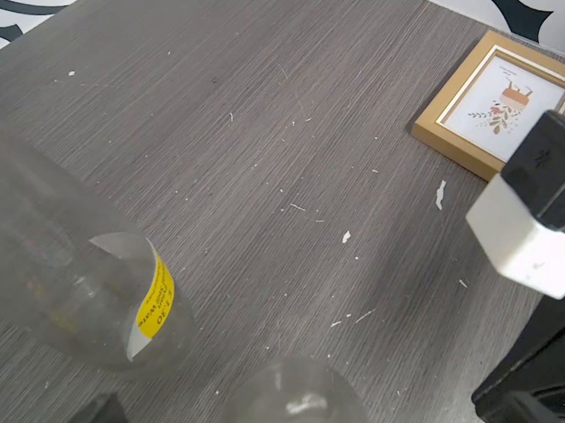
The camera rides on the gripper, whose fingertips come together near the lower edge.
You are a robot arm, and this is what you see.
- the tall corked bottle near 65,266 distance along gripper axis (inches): 3.3
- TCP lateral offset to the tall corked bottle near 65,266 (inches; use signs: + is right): -4.3
